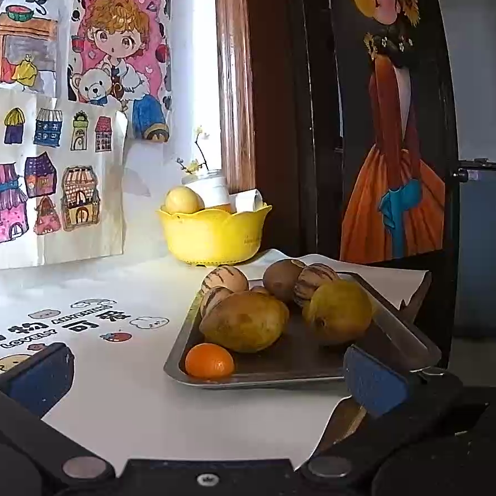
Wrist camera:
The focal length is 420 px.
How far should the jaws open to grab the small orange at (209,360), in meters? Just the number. 0.034
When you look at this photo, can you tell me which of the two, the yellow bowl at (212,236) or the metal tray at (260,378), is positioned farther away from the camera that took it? yellow bowl
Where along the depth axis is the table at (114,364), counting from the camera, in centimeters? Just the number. 32.7
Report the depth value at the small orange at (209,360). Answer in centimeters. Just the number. 27.5
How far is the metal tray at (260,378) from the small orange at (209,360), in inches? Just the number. 1.4
